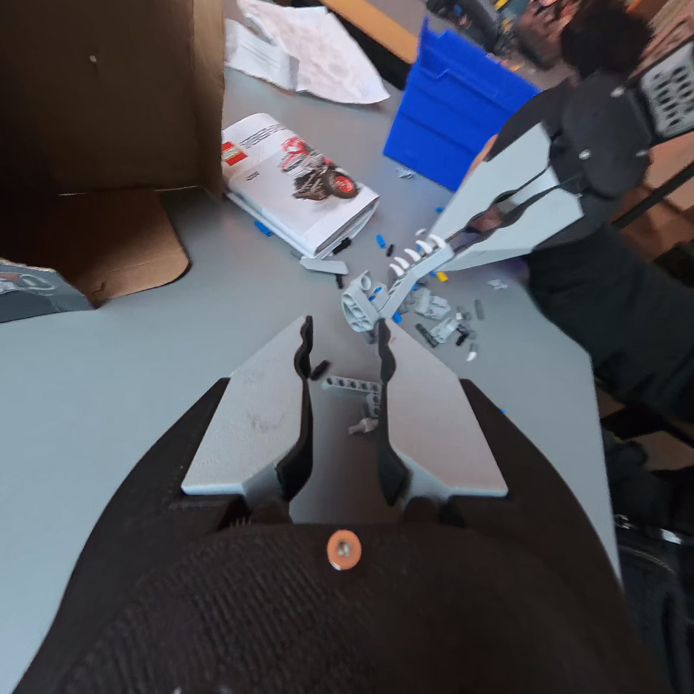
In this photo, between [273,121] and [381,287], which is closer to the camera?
[381,287]

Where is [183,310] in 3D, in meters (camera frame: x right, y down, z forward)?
(-0.101, -0.023, 0.179)

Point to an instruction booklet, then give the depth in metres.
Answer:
(296,180), 0.245 metres

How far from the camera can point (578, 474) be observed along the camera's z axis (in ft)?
0.765

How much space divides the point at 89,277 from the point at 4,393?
0.070 meters

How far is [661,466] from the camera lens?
44.5 centimetres

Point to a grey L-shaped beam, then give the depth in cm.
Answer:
(353,384), 19.3 cm

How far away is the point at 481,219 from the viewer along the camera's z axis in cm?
24.3

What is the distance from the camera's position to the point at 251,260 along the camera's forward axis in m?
0.218

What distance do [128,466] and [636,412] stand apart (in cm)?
61.0

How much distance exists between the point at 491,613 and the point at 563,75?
5.009 feet

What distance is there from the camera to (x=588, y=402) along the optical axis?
0.925ft

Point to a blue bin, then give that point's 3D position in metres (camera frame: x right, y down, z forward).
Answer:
[450,112], at (0.117, -0.263, 0.328)

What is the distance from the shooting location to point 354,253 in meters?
0.264

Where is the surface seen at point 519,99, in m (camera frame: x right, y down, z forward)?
(0.269, -0.385, 0.453)

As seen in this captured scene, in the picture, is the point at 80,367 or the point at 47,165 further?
the point at 47,165

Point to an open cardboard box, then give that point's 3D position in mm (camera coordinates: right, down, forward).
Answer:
(112, 94), at (-129, -139, 160)

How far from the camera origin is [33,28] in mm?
129

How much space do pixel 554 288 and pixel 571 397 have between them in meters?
0.116

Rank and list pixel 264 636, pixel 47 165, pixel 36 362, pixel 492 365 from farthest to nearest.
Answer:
pixel 492 365 > pixel 47 165 > pixel 36 362 > pixel 264 636

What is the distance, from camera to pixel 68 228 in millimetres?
175
